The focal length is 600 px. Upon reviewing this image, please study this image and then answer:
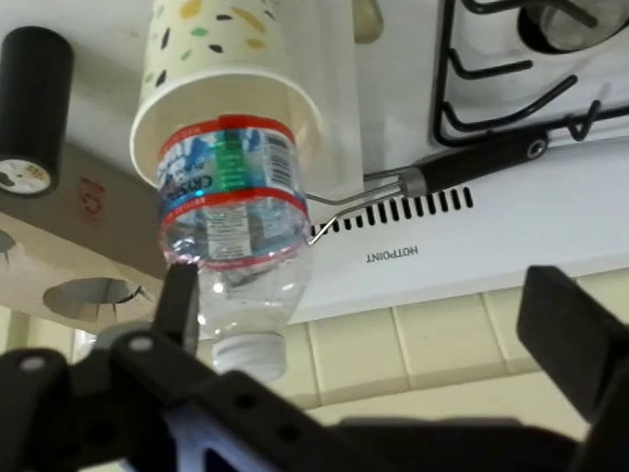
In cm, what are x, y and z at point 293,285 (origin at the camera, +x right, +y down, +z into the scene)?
(-0.9, 2.1, 25.4)

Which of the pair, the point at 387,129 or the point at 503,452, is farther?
the point at 387,129

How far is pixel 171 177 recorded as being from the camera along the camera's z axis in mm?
236

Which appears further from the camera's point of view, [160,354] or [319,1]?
[319,1]

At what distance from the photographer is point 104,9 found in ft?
1.039

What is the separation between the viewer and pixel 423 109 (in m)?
0.497

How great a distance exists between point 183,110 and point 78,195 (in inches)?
7.17

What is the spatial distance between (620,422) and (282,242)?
157mm

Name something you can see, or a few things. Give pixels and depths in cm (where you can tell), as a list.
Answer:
- patterned paper cup (218, 28): 24.9 cm
- clear plastic bottle (240, 196)

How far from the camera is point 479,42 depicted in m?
0.450

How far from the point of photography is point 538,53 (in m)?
0.474

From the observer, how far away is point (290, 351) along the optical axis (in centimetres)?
58.1

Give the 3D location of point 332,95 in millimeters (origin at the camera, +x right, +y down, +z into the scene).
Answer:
(11, -95, 409)

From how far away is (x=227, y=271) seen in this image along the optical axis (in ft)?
0.749

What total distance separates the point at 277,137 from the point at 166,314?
13.3 centimetres

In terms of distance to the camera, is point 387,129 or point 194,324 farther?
point 387,129

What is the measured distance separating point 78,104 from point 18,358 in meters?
0.307

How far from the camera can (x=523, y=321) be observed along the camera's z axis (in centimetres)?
16.7
